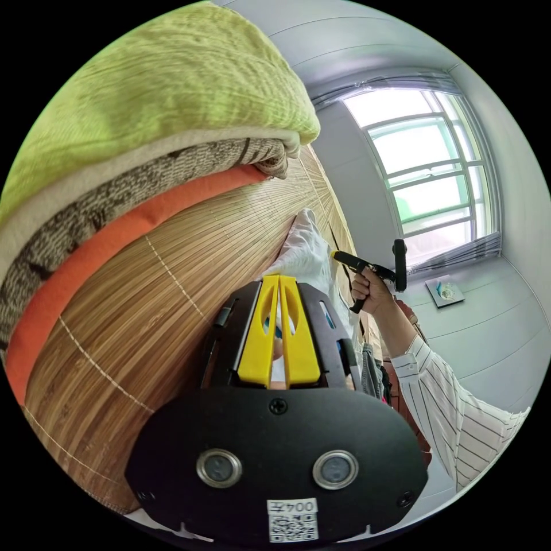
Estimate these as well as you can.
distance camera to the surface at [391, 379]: 1.498 metres
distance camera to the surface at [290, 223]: 0.426 metres
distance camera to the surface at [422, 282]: 2.780 metres
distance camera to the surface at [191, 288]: 0.175 metres
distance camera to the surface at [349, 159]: 2.383 metres
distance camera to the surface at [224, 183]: 0.209 metres
